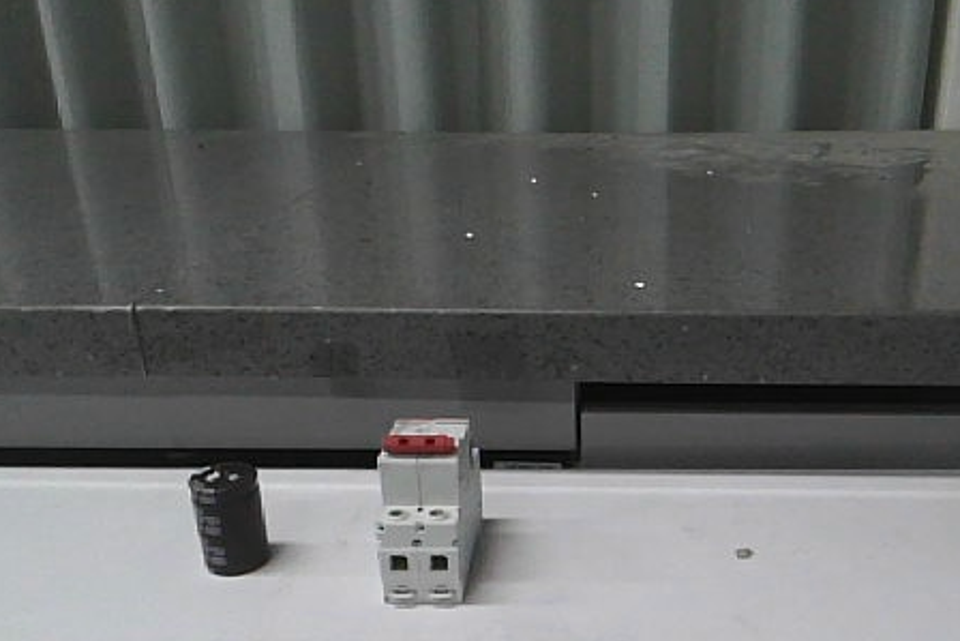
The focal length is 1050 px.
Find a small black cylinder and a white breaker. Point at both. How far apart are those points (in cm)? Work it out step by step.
Small black cylinder: at (230, 519), depth ≈ 48.2 cm
White breaker: at (431, 526), depth ≈ 45.2 cm
Difference in the image plane ≈ 9.6 cm
Depth difference = 48.2 − 45.2 = 3.0 cm
Distance = √(difference in the image plane² + depth difference²) = √(9.6² + 3.0²) = 10.1 cm
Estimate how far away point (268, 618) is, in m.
0.467
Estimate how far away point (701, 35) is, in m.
1.050
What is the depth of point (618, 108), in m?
1.075
